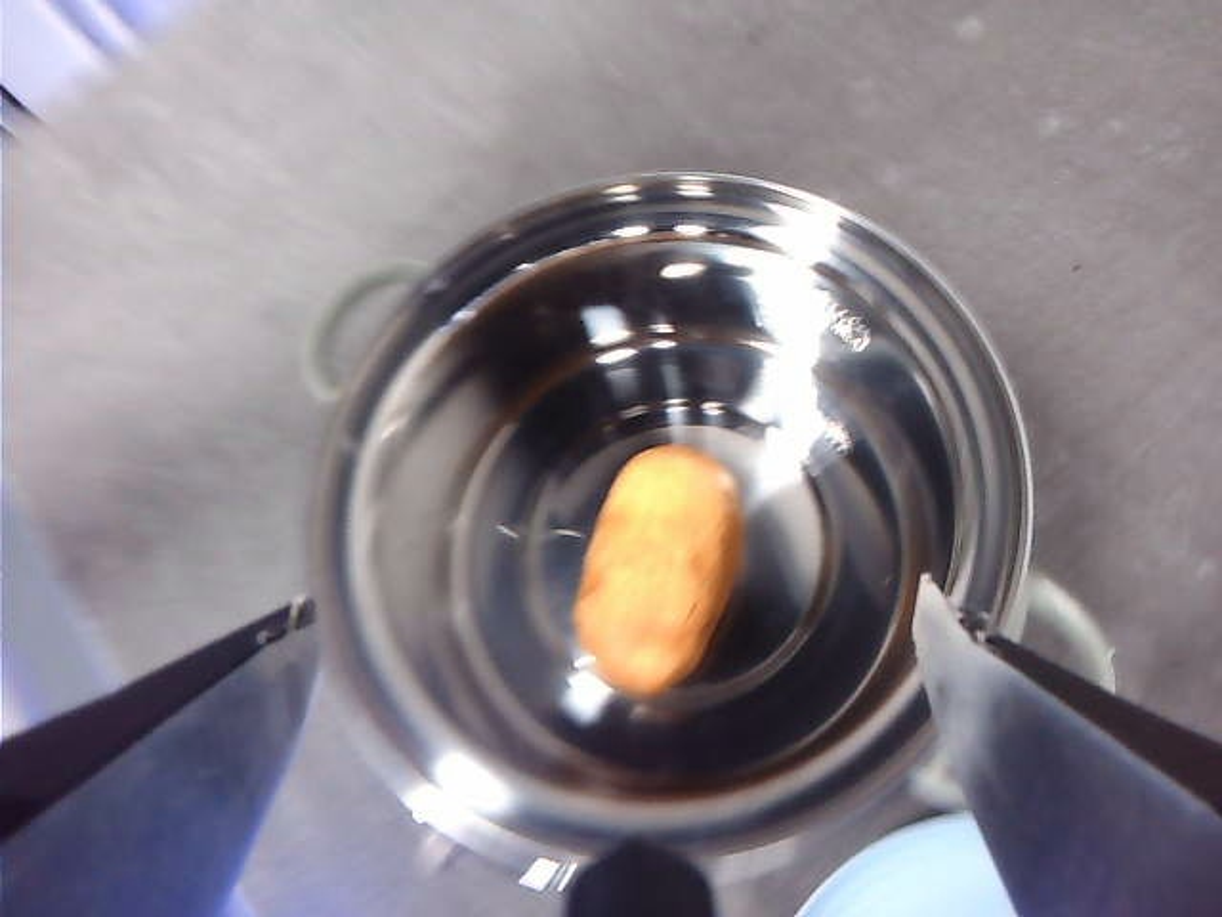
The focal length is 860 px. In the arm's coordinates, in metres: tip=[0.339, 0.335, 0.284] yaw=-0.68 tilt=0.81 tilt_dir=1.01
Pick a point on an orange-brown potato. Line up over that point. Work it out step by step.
Orange-brown potato: pixel (663, 566)
Where the gripper would land: (685, 751)
Error right in the picture ≈ -0.004 m
Error up in the picture ≈ 0.059 m
Picture right, in the arm's axes = (cos(yaw), sin(yaw)) = (cos(-0.68), sin(-0.68)) = (0.778, -0.629)
Picture up, in the arm's axes = (-sin(yaw), cos(yaw)) = (0.629, 0.778)
Move = error right · picture right + error up · picture up = -0.004 · (0.778, -0.629) + 0.059 · (0.629, 0.778) = (0.034, 0.048) m
Target = tip + move = (0.339, 0.335) + (0.034, 0.048) = (0.373, 0.383) m
Distance to move = √(0.034² + 0.048²) = 0.059 m
Already lined up (within 0.02 m)? 0.059 ≥ 0.02, so no
